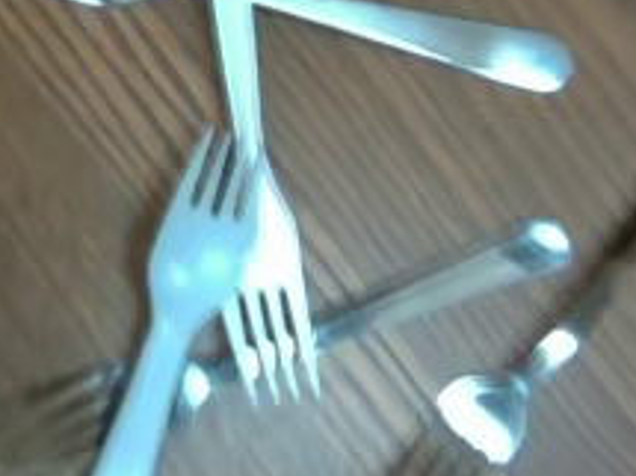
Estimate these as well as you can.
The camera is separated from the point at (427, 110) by 0.31 m.
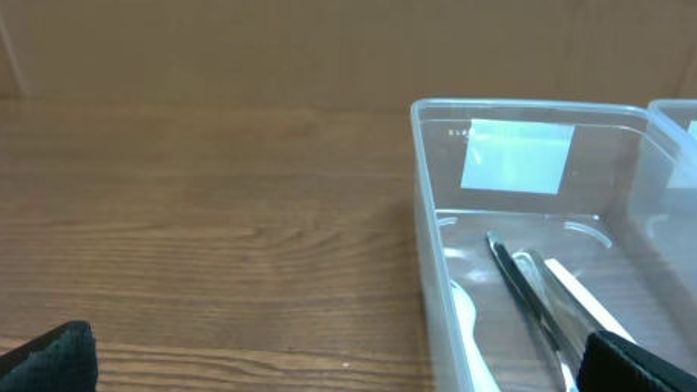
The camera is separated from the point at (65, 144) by 0.52 m.
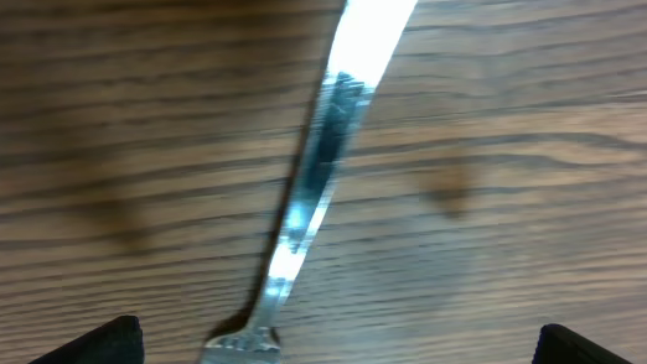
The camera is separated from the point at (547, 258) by 0.12 m.
